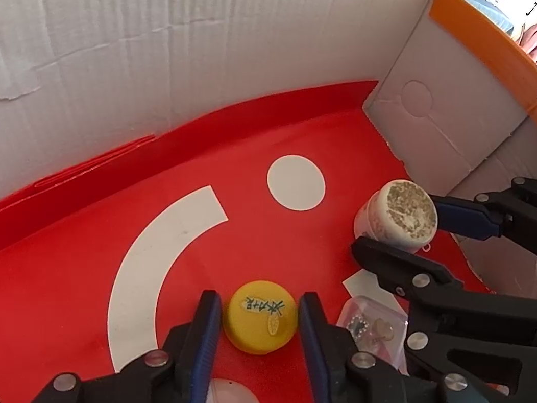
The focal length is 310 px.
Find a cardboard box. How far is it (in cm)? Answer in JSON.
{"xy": [137, 36], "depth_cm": 8.5}
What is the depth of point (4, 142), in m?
0.08
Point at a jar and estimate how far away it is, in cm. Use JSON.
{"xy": [399, 214], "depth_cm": 13.3}
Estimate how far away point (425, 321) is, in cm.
9.5
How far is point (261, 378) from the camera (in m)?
0.12
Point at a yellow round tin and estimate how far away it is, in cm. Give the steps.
Position in the image: (260, 317)
Edges: (230, 341), (290, 293)
Span in the image = sqrt((290 - 230)**2 + (341 - 293)**2) = 77 px
True span ~ 3.0 cm
Depth = focal length * true span / span in the image = 310 * 3.0 / 77 = 12.1 cm
